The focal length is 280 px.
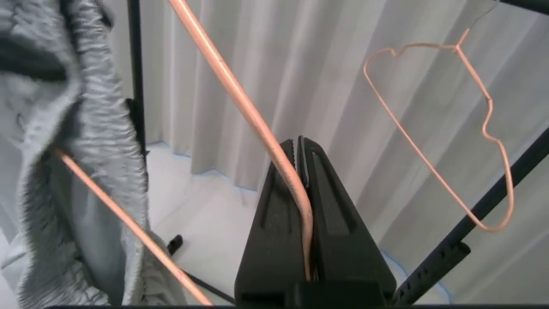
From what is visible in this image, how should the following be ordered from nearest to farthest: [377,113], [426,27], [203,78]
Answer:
[426,27] < [377,113] < [203,78]

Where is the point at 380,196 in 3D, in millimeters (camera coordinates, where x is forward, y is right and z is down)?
(1153, 446, 171)

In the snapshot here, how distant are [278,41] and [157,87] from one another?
2.444 ft

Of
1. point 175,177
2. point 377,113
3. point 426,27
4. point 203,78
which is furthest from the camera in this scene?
point 175,177

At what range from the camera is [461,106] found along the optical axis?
876mm

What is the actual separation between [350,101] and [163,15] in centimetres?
92.0

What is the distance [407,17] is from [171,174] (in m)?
1.271

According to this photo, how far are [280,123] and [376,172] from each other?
0.444m

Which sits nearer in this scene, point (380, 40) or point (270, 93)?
point (380, 40)

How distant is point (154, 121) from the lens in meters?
1.567

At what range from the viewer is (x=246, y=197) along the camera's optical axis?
148.9 cm

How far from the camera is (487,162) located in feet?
3.087

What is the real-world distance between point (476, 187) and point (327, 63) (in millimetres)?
700

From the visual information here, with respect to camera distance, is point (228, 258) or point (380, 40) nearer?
point (380, 40)

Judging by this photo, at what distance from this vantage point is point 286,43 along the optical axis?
1055 millimetres

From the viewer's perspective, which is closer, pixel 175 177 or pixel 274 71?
pixel 274 71

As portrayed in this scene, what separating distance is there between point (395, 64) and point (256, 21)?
53.6 centimetres

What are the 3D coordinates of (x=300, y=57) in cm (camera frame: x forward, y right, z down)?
(103.7, 10.4, -36.4)

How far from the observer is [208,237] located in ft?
4.080

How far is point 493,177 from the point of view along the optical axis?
3.119ft

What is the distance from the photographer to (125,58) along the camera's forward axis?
1370 mm

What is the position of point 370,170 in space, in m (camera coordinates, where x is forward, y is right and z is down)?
(1.088, 0.380, 0.057)

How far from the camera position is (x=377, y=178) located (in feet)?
3.638
